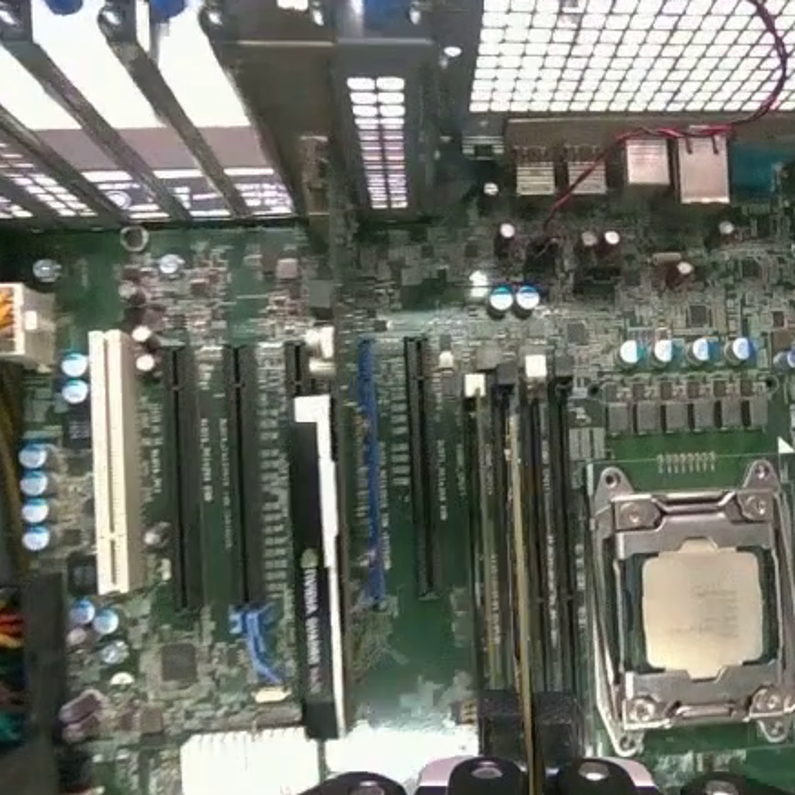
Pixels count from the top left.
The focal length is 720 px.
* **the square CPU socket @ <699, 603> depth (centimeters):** 25.4
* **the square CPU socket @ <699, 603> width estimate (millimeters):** 44
